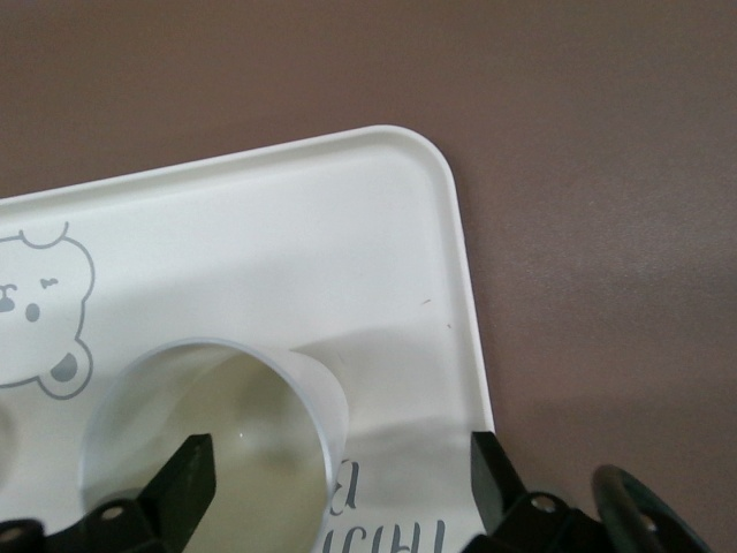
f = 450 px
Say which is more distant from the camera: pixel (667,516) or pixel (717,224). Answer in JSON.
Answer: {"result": "pixel (717,224)"}
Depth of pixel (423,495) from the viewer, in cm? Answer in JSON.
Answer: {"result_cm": 19.2}
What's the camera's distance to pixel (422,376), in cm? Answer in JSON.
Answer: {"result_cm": 19.8}
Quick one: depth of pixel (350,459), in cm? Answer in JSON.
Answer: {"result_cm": 19.8}
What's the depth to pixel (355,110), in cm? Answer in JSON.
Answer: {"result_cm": 21.6}
